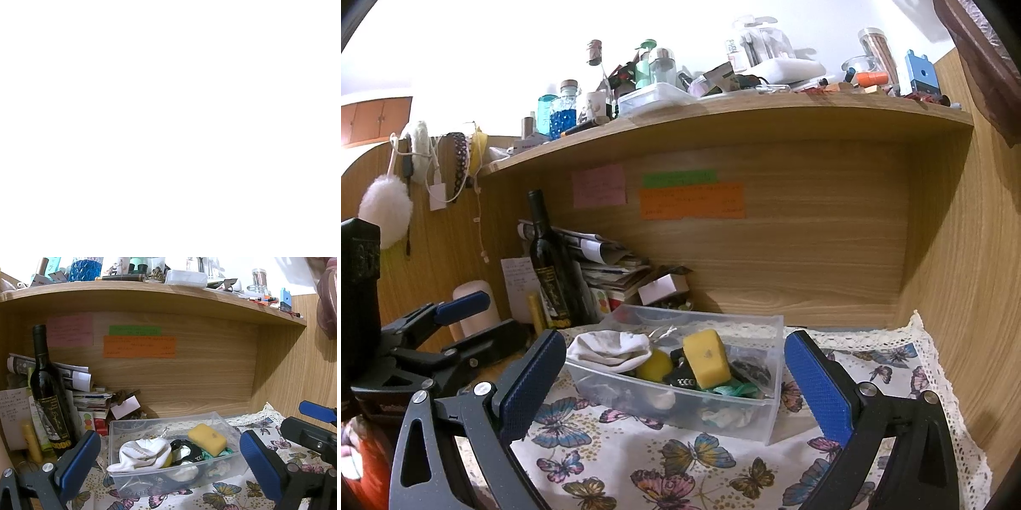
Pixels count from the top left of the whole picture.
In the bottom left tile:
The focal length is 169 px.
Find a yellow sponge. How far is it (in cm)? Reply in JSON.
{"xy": [207, 439], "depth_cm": 27.6}
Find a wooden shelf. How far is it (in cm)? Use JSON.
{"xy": [142, 297], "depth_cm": 26.9}
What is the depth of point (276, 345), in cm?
46.7
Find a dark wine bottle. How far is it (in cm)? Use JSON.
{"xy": [49, 393], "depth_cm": 24.6}
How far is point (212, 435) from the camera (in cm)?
28.0
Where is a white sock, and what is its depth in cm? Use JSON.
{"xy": [141, 453], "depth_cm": 23.7}
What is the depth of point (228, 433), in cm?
34.6
